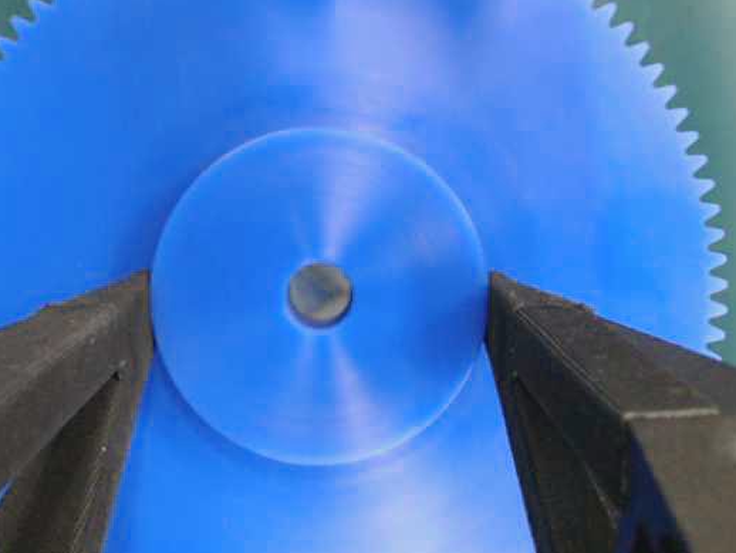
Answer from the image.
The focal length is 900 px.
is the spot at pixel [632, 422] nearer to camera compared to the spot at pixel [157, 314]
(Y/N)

Y

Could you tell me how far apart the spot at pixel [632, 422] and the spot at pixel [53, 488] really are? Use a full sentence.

The real-world distance between the spot at pixel [632, 422] and the spot at pixel [53, 488] is approximately 82 mm.

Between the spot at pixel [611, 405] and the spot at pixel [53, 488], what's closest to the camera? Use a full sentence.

Of the spot at pixel [611, 405] and the spot at pixel [53, 488], the lower depth value goes to the spot at pixel [611, 405].

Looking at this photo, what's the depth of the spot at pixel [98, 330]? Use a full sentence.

The camera sees the spot at pixel [98, 330] at a depth of 130 mm.

